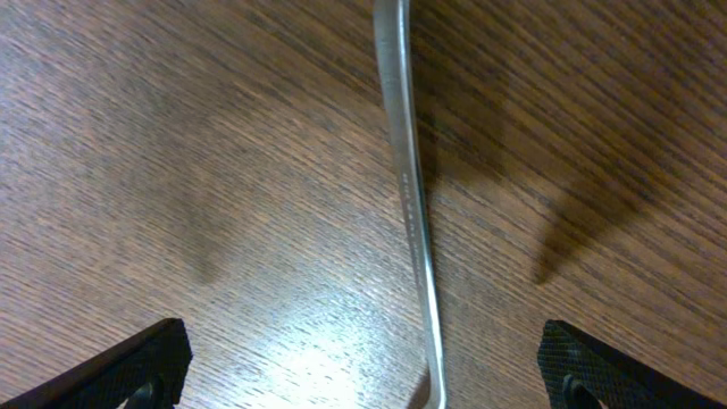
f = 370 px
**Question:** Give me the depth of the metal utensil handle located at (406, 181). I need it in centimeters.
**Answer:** Somewhere near 9.7 centimeters.

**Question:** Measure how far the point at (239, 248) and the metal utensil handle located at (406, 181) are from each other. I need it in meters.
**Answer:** About 0.051 meters apart.

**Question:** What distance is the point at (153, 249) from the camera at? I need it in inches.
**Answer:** It's 4.1 inches away.

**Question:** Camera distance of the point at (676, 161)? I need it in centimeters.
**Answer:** It's roughly 9.5 centimeters from the lens.

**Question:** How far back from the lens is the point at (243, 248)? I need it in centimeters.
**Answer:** It's roughly 10.5 centimeters from the lens.

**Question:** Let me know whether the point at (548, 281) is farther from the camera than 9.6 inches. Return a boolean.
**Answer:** false

